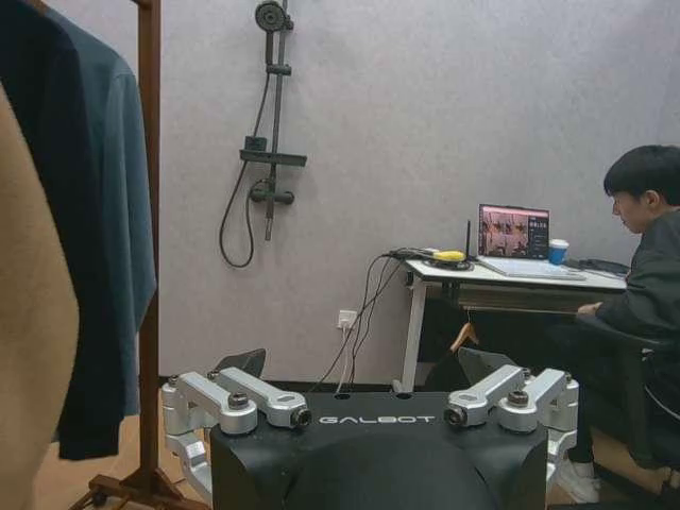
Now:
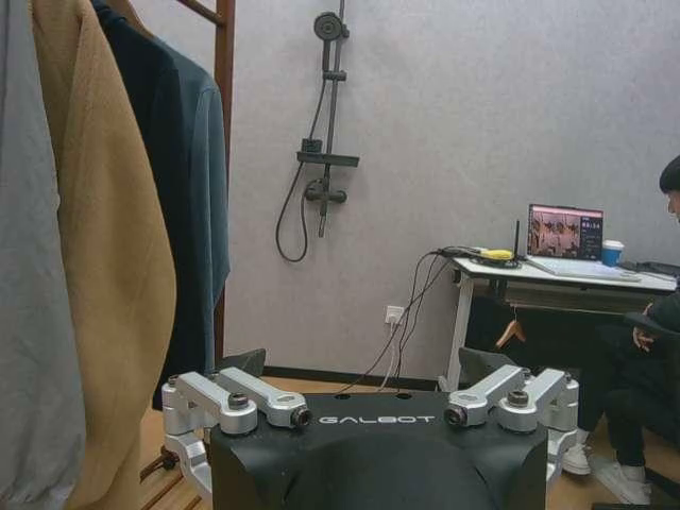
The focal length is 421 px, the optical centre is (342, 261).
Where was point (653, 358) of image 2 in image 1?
[603, 358]
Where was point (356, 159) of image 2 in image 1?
[303, 159]
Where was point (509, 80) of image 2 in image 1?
[457, 79]
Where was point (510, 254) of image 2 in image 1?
[462, 255]
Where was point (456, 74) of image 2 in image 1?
[405, 72]
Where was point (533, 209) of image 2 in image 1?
[483, 210]
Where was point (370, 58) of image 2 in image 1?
[316, 53]
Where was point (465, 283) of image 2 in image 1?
[418, 285]
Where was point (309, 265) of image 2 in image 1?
[256, 270]
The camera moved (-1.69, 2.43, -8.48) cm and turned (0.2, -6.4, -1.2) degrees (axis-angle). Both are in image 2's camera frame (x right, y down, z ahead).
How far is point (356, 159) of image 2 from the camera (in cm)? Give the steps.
Match in image 1: (303, 159)
Lens distortion: small
Without the rotation = (303, 159) rotated by (-0.2, 6.4, 1.2) degrees = (352, 161)
Parallax in x = 352 - 356 = -4 px, too small to triangulate
Depth by eye ≈ 185.4 cm
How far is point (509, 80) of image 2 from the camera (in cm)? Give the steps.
Match in image 1: (457, 79)
Lens distortion: small
Without the rotation = (457, 79) rotated by (-0.2, 6.4, 1.2) degrees = (513, 77)
Parallax in x = 513 - 509 = 4 px, too small to triangulate
Depth by eye ≈ 189.0 cm
